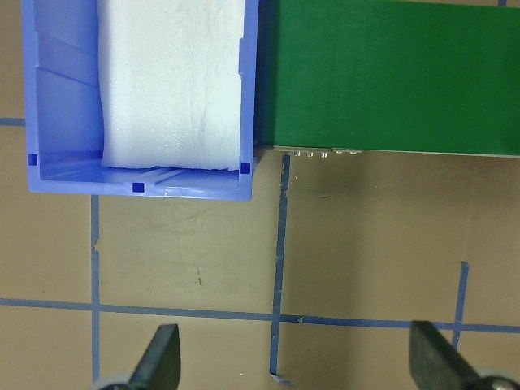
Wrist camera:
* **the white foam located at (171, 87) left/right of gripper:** left
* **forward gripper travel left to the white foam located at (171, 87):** 28 cm
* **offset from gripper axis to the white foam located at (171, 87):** left 12 cm and up 15 cm
